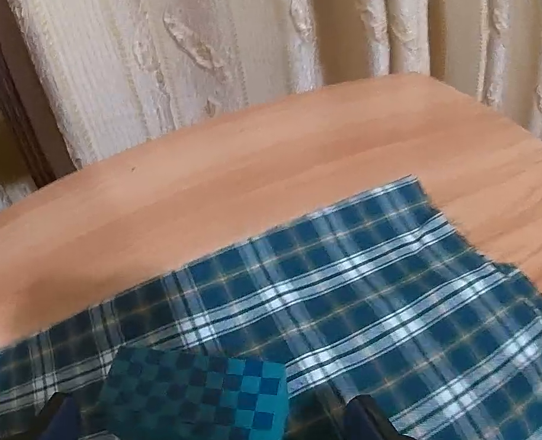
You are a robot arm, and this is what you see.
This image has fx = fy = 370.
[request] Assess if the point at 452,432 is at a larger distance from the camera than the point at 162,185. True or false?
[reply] false
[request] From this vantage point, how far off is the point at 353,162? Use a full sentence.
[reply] The point at 353,162 appears at a camera distance of 23.7 centimetres.
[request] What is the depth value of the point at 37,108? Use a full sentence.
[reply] The point at 37,108 sits 29.1 centimetres from the camera.
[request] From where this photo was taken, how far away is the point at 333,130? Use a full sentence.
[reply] Seen from the camera, the point at 333,130 lies at a depth of 27.4 centimetres.
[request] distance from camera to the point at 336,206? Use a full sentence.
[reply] The camera sees the point at 336,206 at a depth of 18.7 centimetres.
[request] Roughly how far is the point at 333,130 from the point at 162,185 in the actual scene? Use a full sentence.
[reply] distance from the point at 333,130 to the point at 162,185 is roughly 13.4 centimetres
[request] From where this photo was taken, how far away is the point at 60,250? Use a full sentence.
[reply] The depth at the point at 60,250 is 20.5 centimetres.
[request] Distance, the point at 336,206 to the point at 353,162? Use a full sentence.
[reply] Going straight from the point at 336,206 to the point at 353,162 covers 6.3 centimetres.
